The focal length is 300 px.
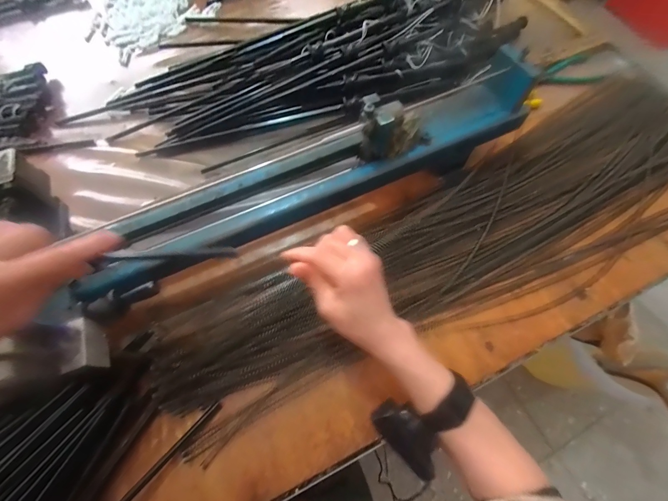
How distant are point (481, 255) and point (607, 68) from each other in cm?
49.1

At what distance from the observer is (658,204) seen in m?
0.457

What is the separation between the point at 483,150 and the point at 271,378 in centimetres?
49.4

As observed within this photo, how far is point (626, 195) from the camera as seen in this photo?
459mm

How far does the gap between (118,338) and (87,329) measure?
0.427 feet

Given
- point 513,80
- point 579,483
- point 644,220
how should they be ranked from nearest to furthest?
point 513,80 → point 644,220 → point 579,483

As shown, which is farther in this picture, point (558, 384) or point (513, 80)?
point (558, 384)

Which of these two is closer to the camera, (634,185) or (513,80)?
(513,80)

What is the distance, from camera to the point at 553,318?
1.324 feet

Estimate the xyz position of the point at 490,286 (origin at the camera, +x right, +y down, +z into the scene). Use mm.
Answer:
(221, 52, 420)

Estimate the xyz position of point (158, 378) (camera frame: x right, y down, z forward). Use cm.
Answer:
(-20.9, 15.2, 35.4)

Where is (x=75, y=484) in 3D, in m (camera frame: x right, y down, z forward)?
(-0.282, 0.257, 0.326)

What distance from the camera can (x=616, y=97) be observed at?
53.7 centimetres

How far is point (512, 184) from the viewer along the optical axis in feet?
1.598

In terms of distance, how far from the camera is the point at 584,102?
54.1cm

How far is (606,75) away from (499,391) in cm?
88.6

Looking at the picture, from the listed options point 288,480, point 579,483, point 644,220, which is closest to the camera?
point 288,480

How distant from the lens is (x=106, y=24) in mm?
737

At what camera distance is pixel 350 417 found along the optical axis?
366 millimetres

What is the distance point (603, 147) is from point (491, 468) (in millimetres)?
526

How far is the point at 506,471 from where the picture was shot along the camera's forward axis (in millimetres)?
275

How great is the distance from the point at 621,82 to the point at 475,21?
0.296 m

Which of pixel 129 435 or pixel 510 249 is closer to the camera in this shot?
pixel 129 435
